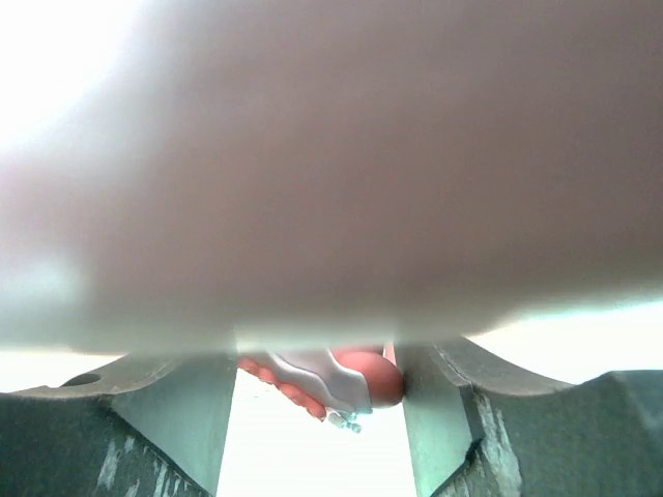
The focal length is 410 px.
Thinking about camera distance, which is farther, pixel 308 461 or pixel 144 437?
pixel 308 461

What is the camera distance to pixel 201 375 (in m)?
0.099

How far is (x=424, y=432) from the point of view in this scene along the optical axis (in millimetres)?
98

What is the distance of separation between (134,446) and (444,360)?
0.197 feet

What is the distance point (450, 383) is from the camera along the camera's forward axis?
74mm

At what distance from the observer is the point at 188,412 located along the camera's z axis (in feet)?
0.293

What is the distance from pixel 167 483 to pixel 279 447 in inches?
11.28

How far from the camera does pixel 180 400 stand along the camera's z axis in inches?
3.36

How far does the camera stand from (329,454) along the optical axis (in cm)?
33.1

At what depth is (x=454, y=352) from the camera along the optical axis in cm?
9.0

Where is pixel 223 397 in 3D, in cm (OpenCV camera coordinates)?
(-3.2, 4.2, 11.7)

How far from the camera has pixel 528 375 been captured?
0.251 feet

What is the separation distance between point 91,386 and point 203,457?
0.136 ft

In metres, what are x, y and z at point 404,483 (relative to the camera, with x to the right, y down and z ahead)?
(0.054, 0.180, 0.312)

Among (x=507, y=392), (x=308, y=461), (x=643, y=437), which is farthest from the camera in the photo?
(x=308, y=461)

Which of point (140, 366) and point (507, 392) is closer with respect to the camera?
point (507, 392)

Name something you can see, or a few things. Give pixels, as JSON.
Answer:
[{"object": "small pink-and-white plastic toy", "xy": [332, 381]}]
